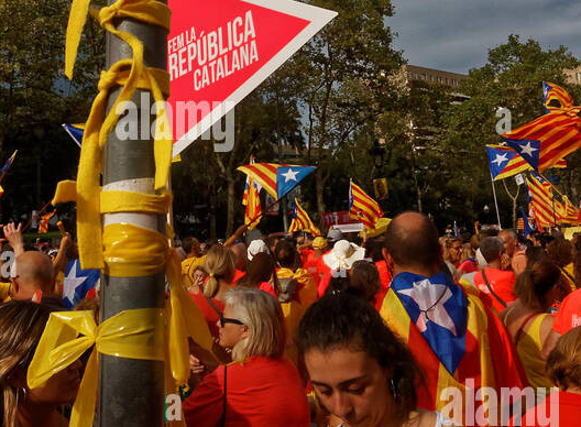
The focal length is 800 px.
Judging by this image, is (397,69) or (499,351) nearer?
(499,351)

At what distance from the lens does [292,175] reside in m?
12.6

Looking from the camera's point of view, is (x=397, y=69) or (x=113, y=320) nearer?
(x=113, y=320)

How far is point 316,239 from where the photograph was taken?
13.5 metres

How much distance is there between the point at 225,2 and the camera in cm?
190

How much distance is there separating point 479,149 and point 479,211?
11261 mm

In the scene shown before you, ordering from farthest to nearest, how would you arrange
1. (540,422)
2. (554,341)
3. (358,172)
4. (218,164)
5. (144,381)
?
1. (358,172)
2. (218,164)
3. (554,341)
4. (540,422)
5. (144,381)

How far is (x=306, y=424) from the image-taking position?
153 inches

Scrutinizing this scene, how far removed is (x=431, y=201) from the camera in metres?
56.6

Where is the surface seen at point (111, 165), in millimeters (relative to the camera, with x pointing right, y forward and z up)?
(-352, 1534, 94)

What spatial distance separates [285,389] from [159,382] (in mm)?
2465

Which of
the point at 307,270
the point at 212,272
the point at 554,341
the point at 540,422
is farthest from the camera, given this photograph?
the point at 307,270

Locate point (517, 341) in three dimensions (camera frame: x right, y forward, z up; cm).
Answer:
(140, 532, -80)

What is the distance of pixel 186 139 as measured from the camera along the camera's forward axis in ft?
5.69

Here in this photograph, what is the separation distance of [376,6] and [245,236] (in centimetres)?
2546

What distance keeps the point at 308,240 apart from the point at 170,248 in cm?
1545

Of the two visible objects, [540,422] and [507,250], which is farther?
[507,250]

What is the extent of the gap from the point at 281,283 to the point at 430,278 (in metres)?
4.25

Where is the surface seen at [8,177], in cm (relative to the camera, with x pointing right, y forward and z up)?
(-1288, 3502, 161)

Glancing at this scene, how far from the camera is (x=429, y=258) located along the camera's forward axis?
4.14 metres

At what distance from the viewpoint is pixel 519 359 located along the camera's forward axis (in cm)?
518

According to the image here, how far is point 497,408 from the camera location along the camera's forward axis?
384 cm

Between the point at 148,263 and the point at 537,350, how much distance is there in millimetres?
4179
